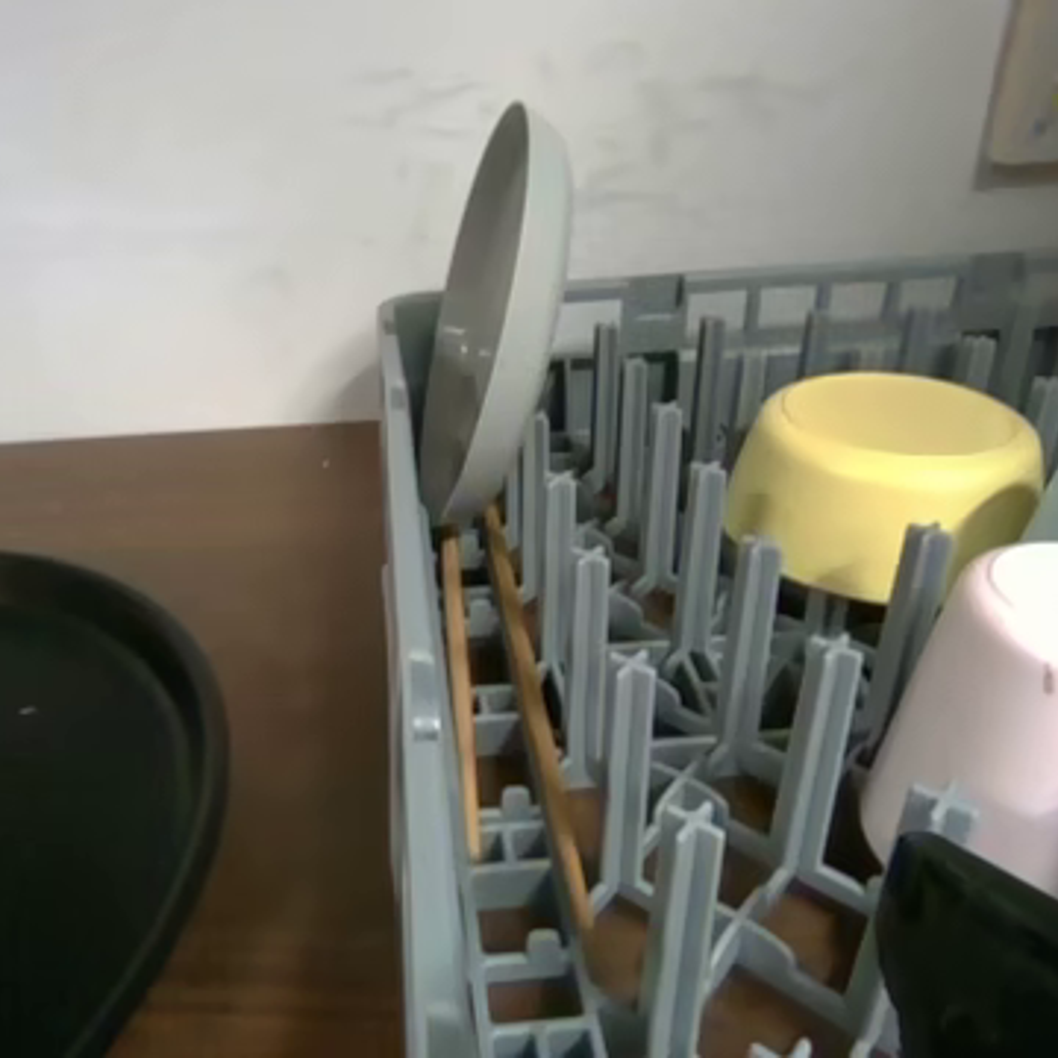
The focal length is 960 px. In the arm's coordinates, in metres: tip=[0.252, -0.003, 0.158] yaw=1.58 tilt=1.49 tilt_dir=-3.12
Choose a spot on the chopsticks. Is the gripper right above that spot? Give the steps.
Chopsticks: pixel (533, 706)
Going straight down, the gripper lands: below the picture
Gap right in the picture ≈ 0.028 m
Gap up in the picture ≈ 0.197 m
Picture right, in the arm's axes = (cos(yaw), sin(yaw)) = (cos(1.58), sin(1.58)) = (-0.009, 1.000)
Picture up, in the arm's axes = (-sin(yaw), cos(yaw)) = (-1.000, -0.009)
Move = gap right × picture right + gap up × picture up = 0.028 × (-0.009, 1.000) + 0.197 × (-1.000, -0.009) = (-0.197, 0.026) m
Target = tip + move = (0.252, -0.003) + (-0.197, 0.026) = (0.055, 0.023) m
Distance to move = √((-0.197)² + 0.026²) = 0.199 m
Lined up (within 0.02 m)? 0.199 ≥ 0.02, so no
